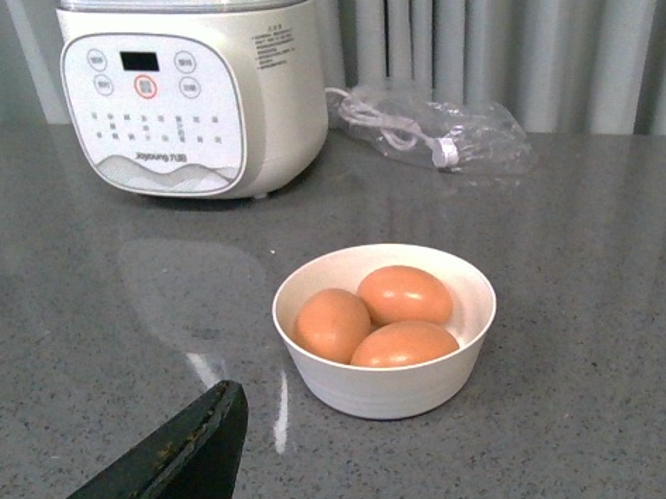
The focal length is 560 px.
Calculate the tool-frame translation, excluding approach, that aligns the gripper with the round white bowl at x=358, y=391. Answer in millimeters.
37 millimetres to the left, then 115 millimetres down
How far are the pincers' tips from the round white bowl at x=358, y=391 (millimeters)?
176 millimetres
